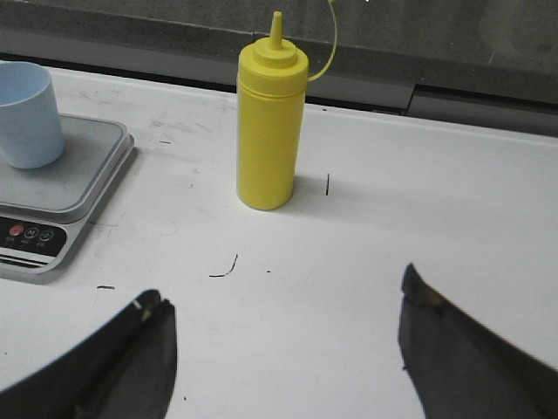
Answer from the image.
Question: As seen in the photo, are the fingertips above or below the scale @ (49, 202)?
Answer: In the photo, the fingertips are below the scale @ (49, 202).

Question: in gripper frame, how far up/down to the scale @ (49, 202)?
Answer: It's 0.076 metres down in the gripper's frame.

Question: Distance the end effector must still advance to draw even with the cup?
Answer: Approximately 0.305 metres.

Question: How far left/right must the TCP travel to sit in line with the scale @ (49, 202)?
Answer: Close to 0.220 metres left.

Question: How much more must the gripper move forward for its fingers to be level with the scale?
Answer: Something like 0.284 metres.

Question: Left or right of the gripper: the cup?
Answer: Left, that's it.

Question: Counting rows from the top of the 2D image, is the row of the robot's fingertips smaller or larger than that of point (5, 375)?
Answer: The row number is smaller for the robot's fingertips.

